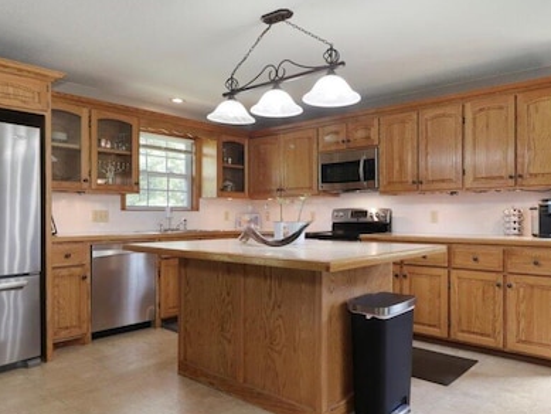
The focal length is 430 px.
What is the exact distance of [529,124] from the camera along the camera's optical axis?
328cm

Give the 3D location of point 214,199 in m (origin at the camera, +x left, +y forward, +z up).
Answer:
(0.77, 5.71, 0.09)

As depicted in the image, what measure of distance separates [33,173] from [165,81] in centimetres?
153

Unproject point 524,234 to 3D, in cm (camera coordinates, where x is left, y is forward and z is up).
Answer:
(-224, 358, -25)

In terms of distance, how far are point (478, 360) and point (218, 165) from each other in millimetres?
3662

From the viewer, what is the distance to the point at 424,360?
3168 mm

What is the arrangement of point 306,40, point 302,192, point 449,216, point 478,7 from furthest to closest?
point 302,192 > point 449,216 > point 306,40 > point 478,7

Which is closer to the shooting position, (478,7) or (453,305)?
(478,7)

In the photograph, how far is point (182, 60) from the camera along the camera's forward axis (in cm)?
374

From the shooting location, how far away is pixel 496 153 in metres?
3.46

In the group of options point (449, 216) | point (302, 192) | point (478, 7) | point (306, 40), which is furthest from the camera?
point (302, 192)

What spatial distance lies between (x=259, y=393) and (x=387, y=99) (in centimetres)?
348

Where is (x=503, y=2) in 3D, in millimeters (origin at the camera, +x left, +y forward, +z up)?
(-1400, 2515, 1249)

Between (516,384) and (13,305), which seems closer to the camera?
(516,384)

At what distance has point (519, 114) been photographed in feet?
10.9

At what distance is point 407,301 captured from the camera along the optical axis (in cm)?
226

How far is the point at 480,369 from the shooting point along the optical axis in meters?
2.97

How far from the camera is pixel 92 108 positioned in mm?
4416

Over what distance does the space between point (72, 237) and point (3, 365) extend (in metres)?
1.10

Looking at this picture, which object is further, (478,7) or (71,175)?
(71,175)

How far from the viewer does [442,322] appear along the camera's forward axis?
3.46m

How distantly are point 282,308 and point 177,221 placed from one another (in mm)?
3177

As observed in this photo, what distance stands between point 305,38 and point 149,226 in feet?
9.52
